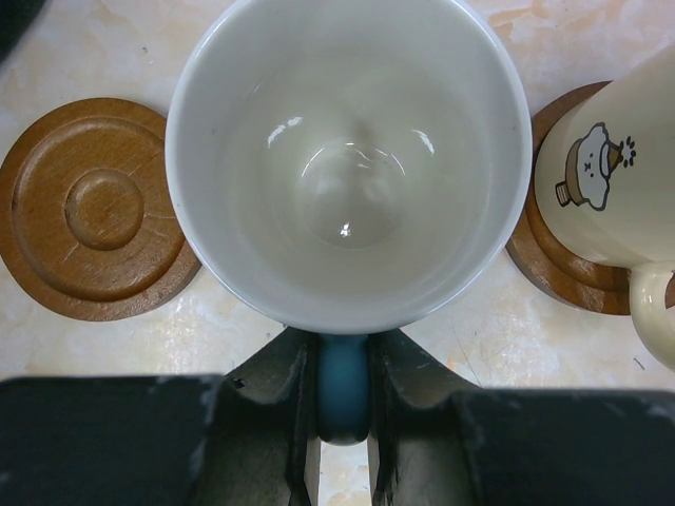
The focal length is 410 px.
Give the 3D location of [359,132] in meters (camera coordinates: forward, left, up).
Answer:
(0.151, -0.006, 0.045)

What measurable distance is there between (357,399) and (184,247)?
0.438 ft

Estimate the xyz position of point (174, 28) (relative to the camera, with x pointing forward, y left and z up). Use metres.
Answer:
(0.211, 0.087, 0.116)

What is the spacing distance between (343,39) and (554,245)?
5.36 inches

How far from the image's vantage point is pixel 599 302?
0.188 m

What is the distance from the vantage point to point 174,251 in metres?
0.199

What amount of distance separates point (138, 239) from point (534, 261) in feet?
0.623

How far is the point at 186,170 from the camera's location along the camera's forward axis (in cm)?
9.5

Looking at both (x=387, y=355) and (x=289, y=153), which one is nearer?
(x=387, y=355)

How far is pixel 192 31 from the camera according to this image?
0.211 meters

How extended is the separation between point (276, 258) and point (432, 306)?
51mm

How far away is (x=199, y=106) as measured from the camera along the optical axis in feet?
0.324

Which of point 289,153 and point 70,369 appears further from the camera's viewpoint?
point 70,369

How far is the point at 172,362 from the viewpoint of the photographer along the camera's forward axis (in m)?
0.206

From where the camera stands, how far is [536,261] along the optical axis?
0.623ft

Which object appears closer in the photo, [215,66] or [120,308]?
[215,66]

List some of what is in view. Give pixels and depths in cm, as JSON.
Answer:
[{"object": "white cup", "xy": [348, 158], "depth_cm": 16.4}, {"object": "empty dark coaster", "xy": [96, 211], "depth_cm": 20.5}, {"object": "brown coaster", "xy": [548, 265], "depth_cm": 19.0}, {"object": "cream cup", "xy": [606, 179], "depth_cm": 13.4}]

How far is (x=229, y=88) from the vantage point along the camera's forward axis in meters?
0.106
